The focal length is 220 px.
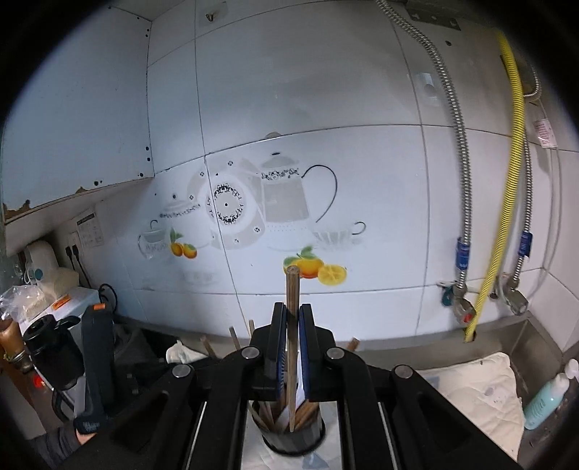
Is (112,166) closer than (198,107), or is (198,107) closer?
(112,166)

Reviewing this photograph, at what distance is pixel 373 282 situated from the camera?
0.331m

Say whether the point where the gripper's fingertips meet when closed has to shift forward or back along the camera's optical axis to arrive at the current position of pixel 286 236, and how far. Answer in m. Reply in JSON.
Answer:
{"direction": "forward", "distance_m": 0.205}

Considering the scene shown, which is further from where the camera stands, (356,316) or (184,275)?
(184,275)

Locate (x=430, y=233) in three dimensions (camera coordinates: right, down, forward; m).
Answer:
(0.209, -0.024, 0.283)

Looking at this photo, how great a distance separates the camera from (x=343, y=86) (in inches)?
9.38

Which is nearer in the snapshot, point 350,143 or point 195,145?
point 350,143

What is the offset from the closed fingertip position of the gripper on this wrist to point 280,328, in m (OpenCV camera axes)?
(-0.006, -0.001, -0.034)

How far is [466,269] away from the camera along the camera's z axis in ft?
0.826

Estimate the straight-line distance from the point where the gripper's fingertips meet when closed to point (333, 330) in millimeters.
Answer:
285

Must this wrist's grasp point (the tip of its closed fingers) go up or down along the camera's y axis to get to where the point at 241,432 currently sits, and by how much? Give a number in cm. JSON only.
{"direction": "down", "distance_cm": 1.8}

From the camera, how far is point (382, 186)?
27.8 cm

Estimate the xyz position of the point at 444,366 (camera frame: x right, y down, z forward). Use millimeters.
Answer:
(317, 242, 328)

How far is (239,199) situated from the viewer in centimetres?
32.9

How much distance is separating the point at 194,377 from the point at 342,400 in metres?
0.053

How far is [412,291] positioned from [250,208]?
0.293 m

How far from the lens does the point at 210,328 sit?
1.476 ft

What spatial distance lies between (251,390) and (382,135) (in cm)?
30.9

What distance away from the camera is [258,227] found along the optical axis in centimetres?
33.8

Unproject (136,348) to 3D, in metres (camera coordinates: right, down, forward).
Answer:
(-0.354, 0.227, 0.382)

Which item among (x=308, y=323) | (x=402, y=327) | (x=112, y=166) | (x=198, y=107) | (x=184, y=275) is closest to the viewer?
(x=308, y=323)

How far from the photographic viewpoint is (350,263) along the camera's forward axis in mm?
328

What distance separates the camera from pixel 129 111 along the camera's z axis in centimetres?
26.0

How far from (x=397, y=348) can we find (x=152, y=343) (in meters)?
0.589

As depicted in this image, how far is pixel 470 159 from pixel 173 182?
19.13 inches

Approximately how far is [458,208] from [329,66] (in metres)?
0.278

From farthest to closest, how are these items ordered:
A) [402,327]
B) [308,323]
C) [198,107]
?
[402,327] → [198,107] → [308,323]
